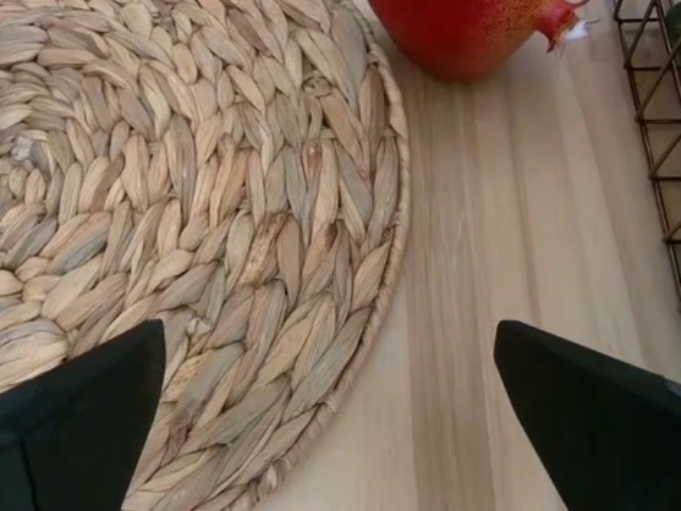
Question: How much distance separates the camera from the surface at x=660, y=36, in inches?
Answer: 9.2 in.

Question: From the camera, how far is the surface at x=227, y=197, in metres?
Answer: It's 0.200 m away.

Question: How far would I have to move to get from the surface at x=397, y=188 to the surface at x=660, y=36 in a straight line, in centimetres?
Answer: The distance is about 14.8 cm.

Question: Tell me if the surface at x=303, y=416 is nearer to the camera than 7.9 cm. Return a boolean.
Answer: False

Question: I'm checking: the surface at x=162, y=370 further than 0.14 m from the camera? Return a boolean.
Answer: False

